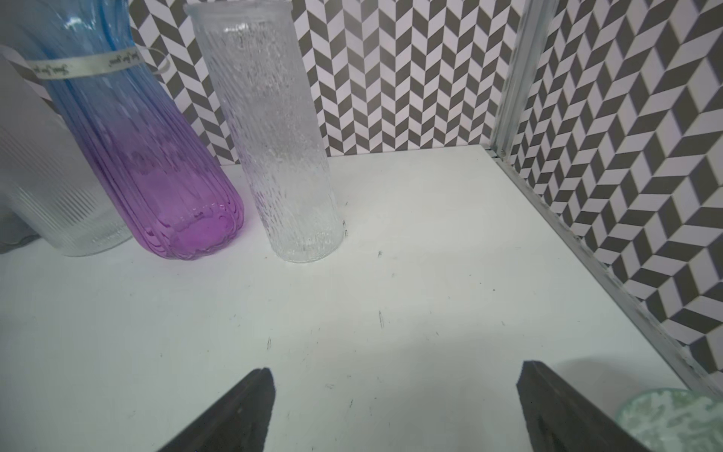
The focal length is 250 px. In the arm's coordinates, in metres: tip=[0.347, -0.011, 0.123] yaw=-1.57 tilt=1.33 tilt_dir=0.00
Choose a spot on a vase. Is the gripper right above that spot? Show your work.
Vase: at (244, 32)
Where the gripper would land: (373, 449)
Gap right in the picture ≈ -0.083 m
Gap up in the picture ≈ 0.159 m
Picture right, in the arm's axes = (cos(yaw), sin(yaw)) = (cos(-1.57), sin(-1.57)) = (0.001, -1.000)
Picture up, in the arm's axes = (-sin(yaw), cos(yaw)) = (1.000, 0.001)
Move = gap right × picture right + gap up × picture up = -0.083 × (0.001, -1.000) + 0.159 × (1.000, 0.001) = (0.159, 0.083) m
Goal = tip + move = (0.347, -0.011) + (0.159, 0.083) = (0.506, 0.072) m
Length of the move = √(0.159² + 0.083²) = 0.179 m
Lined up (within 0.02 m)? 0.179 ≥ 0.02, so no
